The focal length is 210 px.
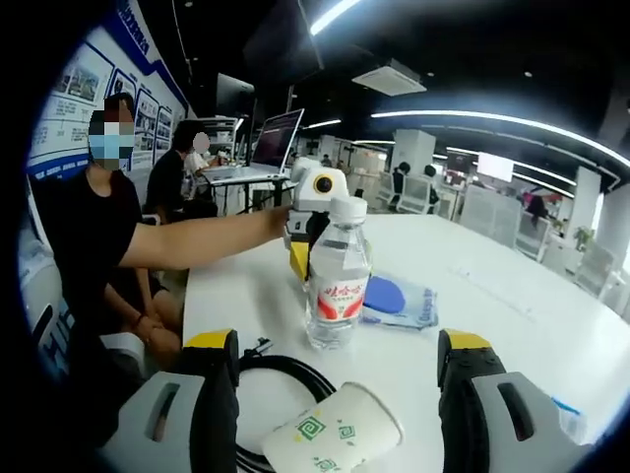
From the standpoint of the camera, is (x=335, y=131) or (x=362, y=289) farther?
(x=335, y=131)

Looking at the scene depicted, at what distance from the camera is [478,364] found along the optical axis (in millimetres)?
62

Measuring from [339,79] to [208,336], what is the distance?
14.247ft

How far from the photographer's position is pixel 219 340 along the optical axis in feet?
0.278

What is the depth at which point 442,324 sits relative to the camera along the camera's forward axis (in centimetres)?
29.0

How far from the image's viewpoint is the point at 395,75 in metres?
2.314

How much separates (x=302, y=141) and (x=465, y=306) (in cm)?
550.6

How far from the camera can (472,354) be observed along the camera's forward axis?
7.0 cm

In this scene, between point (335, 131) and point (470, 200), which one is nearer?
point (470, 200)

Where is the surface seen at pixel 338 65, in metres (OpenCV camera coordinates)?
(0.082, -2.920, 2.579)

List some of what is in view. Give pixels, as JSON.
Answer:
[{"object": "white paper cup", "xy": [335, 434]}]

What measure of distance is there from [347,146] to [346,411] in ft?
17.954

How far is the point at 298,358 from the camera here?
0.211m

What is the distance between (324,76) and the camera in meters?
3.046

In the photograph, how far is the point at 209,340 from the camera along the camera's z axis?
0.273 ft

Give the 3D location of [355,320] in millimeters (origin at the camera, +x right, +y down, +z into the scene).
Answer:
(25, 88, 217)

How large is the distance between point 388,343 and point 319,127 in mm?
5646
